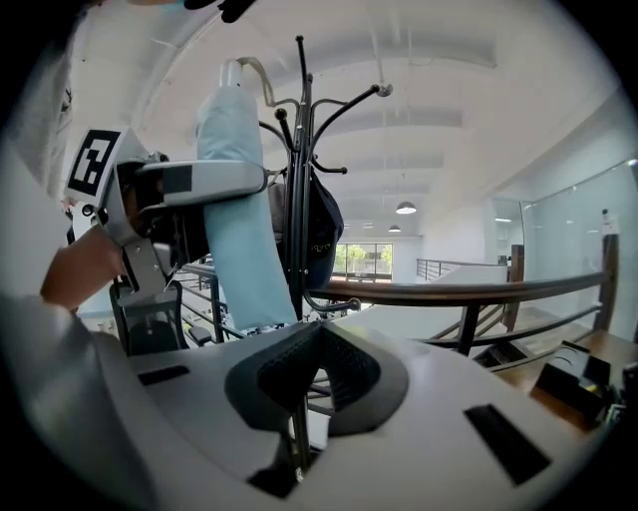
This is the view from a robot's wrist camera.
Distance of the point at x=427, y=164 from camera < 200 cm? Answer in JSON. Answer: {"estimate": false}
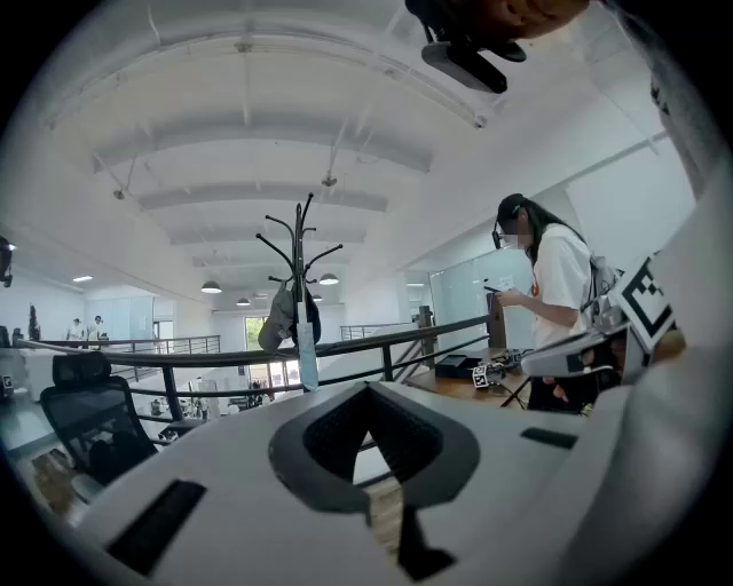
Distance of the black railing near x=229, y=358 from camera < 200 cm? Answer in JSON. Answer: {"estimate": true}
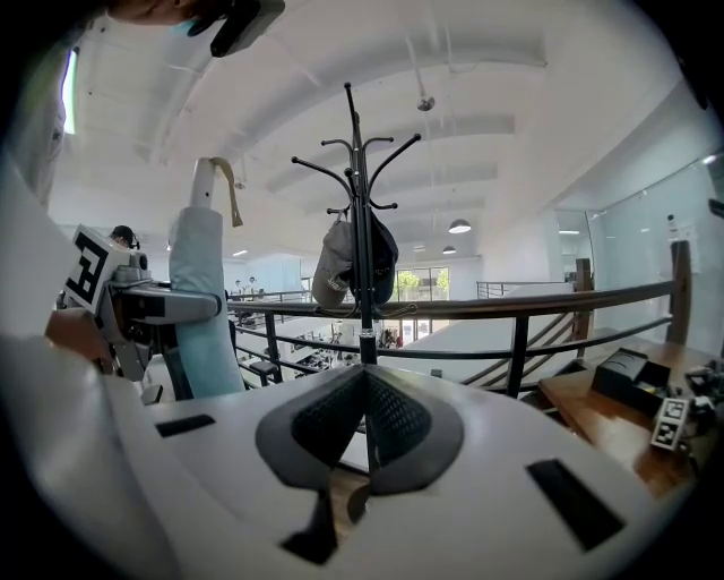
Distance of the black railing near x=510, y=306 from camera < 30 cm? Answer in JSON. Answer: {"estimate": false}
